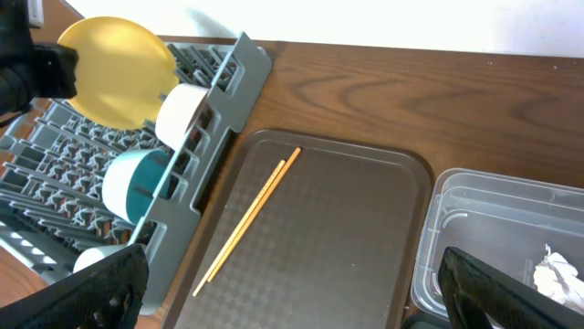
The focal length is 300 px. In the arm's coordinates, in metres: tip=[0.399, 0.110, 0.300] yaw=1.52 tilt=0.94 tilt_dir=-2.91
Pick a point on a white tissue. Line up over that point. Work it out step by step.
White tissue: at (558, 283)
Going straight down, the gripper lands at: (381, 299)
Error right in the picture ≈ 0.170 m
Error up in the picture ≈ 0.013 m
Picture right, in the arm's axes = (cos(yaw), sin(yaw)) = (cos(1.52), sin(1.52)) = (0.051, 0.999)
Picture up, in the arm's axes = (-sin(yaw), cos(yaw)) = (-0.999, 0.051)
Move = error right · picture right + error up · picture up = 0.170 · (0.051, 0.999) + 0.013 · (-0.999, 0.051) = (-0.004, 0.170) m
New position = tip + move = (0.399, 0.110) + (-0.004, 0.170) = (0.395, 0.280) m
Length of the move = √((-0.004)² + 0.170²) = 0.170 m
Lined up before moving (within 0.02 m)? 0.170 ≥ 0.02, so no
